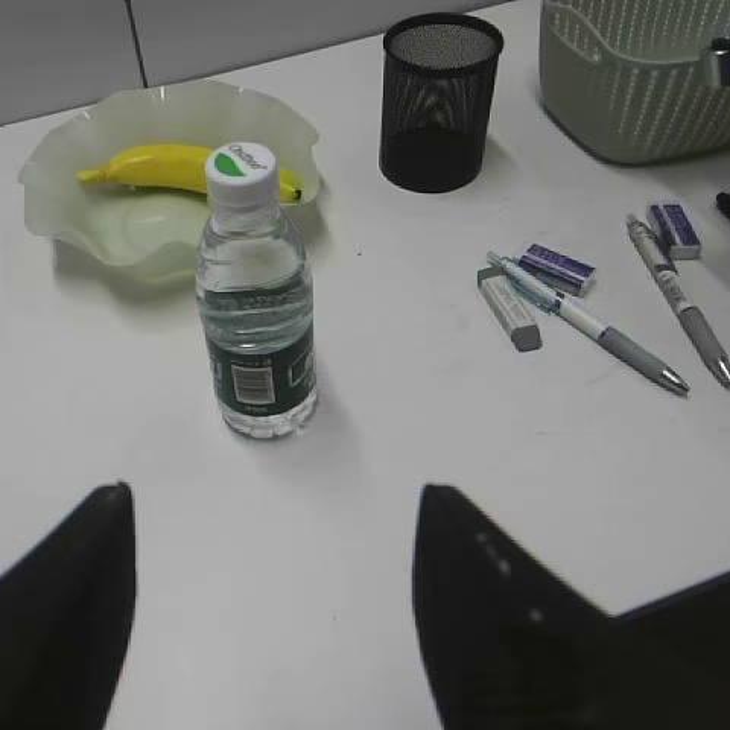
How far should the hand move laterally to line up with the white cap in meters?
0.01 meters left
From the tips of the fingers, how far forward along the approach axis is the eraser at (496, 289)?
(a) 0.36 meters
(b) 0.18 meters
a
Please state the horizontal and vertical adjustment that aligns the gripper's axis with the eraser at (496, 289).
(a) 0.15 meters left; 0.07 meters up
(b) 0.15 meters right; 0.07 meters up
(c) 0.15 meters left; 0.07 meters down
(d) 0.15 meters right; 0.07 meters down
d
